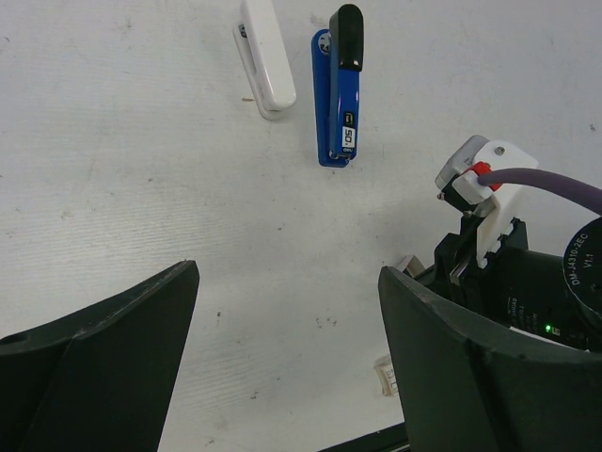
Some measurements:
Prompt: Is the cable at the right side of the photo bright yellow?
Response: No, the cable is purple.

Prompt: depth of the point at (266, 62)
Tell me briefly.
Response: It's about 0.331 m away.

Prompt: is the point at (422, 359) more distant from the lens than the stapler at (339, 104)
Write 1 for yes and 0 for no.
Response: 0

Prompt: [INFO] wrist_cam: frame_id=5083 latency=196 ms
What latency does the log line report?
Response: The log line reports a latency of 196 ms.

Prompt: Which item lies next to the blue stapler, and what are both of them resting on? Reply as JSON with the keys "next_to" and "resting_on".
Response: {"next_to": "white stapler-like object", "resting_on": "pale, scuffed surface"}

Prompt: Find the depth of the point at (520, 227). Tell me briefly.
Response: The point at (520, 227) sits about 0.268 m away.

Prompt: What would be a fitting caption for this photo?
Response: A robot gripper hovers over a pale surface where a few small objects lie.

